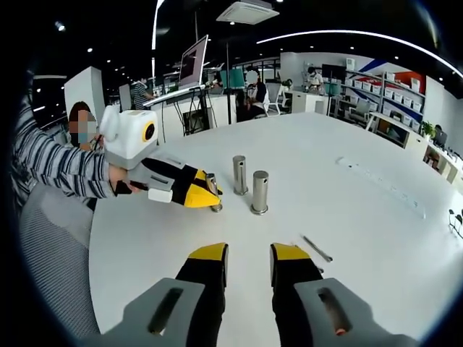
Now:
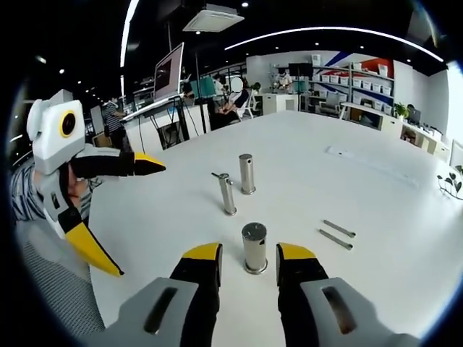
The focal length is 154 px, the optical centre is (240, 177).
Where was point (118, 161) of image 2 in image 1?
moved
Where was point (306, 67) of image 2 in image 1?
[339, 70]
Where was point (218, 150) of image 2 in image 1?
[228, 145]
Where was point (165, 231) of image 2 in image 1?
[158, 215]
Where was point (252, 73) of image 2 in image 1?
[285, 69]
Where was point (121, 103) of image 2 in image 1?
[150, 84]
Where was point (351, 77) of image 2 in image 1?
[384, 87]
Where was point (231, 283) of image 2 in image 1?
hidden
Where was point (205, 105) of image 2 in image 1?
[233, 95]
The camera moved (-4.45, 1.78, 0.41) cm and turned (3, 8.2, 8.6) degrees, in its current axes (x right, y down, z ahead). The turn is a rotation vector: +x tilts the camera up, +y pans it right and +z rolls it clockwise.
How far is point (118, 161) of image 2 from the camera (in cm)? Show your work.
Match in image 1: it moved, so can't triangulate
Estimated depth ≈ 14.6 cm
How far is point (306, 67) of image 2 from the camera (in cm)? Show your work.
Match in image 1: (339, 70)
Lens distortion: too large to triangulate
Estimated depth ≈ 273.2 cm
